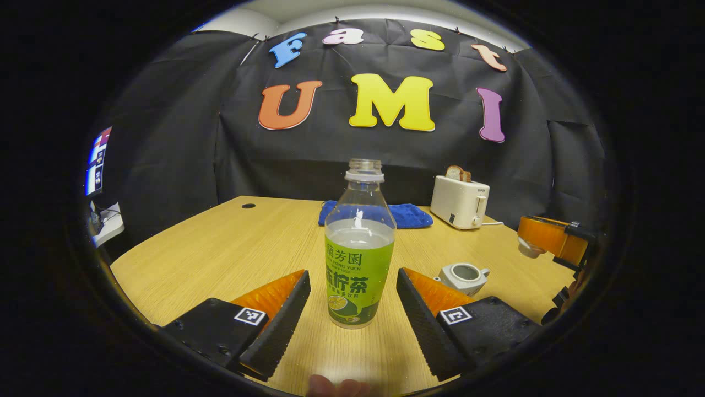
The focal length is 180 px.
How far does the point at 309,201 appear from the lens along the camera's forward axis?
0.70m

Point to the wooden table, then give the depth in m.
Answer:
(232, 248), 0.292 m

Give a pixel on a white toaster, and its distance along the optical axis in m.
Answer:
(460,202), 0.448 m

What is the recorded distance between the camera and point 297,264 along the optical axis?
0.924 feet

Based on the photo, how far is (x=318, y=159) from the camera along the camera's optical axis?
67.2 centimetres

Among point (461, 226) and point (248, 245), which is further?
point (461, 226)

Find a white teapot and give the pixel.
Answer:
[464, 275]

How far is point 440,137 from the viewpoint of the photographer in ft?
1.98

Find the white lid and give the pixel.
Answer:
(527, 250)

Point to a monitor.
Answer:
[98,165]

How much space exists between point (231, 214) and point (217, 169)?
411 mm

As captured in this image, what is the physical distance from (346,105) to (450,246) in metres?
0.67

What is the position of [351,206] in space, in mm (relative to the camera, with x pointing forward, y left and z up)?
(127, 1, -3)

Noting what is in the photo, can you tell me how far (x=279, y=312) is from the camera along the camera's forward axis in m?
0.08

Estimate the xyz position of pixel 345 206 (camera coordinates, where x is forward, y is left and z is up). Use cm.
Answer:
(12.9, 0.5, -0.3)

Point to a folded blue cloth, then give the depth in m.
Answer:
(405, 214), 0.535 m

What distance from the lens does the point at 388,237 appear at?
126 mm

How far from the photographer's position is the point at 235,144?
0.67 metres

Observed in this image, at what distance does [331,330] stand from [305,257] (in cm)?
17.8

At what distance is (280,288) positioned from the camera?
104 mm

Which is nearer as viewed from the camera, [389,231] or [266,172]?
[389,231]

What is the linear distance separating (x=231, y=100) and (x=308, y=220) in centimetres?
84.1

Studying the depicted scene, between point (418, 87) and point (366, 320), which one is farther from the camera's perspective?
point (418, 87)
